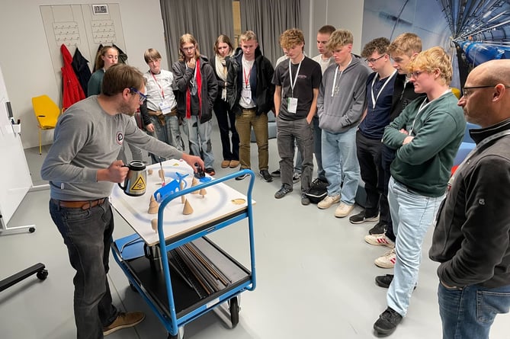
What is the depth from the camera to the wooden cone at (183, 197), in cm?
197.1
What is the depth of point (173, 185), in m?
1.917
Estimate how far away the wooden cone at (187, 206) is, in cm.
182.4
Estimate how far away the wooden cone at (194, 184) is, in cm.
207.5
